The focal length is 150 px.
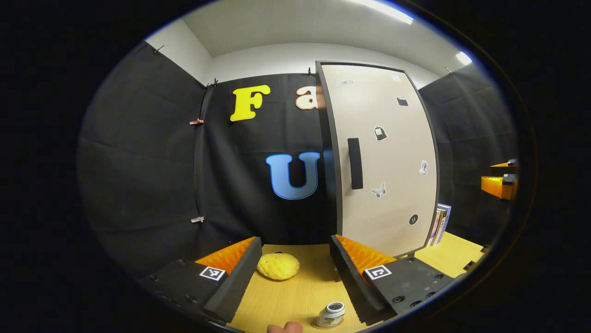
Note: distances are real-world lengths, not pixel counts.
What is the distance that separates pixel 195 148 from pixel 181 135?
6.14 inches

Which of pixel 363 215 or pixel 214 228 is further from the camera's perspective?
pixel 214 228

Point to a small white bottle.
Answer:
(331,314)

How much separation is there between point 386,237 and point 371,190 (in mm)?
211

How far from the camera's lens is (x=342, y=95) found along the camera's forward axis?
38.8cm

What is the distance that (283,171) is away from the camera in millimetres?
862

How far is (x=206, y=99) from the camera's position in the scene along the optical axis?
865mm

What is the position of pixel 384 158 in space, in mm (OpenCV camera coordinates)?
(263, -30, 371)

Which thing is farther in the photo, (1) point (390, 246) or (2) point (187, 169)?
(2) point (187, 169)

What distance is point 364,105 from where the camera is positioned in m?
0.38

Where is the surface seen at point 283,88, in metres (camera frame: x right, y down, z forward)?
(-0.080, -0.648, 0.920)

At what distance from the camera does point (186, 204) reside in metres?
0.67

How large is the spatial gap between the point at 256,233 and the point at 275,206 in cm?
25.7

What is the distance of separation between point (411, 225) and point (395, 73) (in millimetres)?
664

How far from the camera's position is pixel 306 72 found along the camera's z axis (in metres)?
0.95

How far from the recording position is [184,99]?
0.66 meters

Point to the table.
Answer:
[286, 300]

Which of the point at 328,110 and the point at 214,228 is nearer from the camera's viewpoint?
the point at 328,110

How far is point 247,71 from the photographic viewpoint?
3.055 feet
